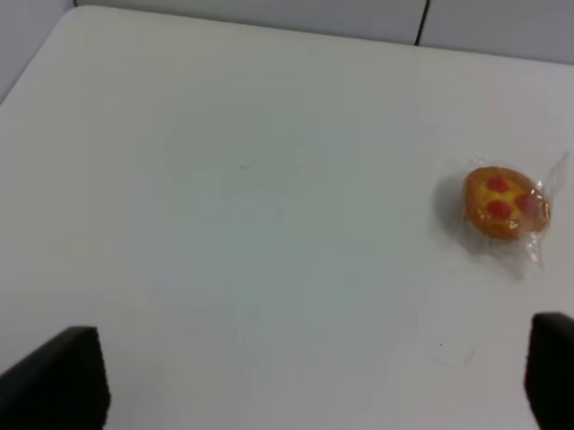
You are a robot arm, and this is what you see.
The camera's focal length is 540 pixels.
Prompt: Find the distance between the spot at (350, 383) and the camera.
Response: 13.1 in.

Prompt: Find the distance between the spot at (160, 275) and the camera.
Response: 14.5 in.

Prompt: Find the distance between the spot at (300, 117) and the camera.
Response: 19.2 in.

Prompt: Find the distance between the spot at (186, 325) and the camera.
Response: 13.6 in.

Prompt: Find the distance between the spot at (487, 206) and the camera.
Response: 16.3 in.

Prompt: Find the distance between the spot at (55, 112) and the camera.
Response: 18.1 in.

